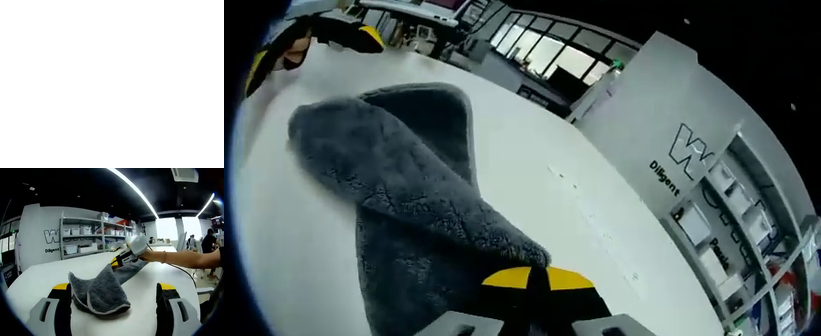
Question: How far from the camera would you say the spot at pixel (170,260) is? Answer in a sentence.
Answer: The depth is 0.26m.

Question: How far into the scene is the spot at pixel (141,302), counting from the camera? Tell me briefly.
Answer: Close to 0.14m.

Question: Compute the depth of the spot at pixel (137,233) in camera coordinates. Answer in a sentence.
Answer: It's about 5.48m away.

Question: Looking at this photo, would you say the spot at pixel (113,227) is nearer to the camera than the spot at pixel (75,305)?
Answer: no

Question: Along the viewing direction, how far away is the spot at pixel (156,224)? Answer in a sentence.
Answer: The depth is 4.94m.

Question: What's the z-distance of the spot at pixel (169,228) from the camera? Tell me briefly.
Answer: Roughly 4.17m from the viewpoint.

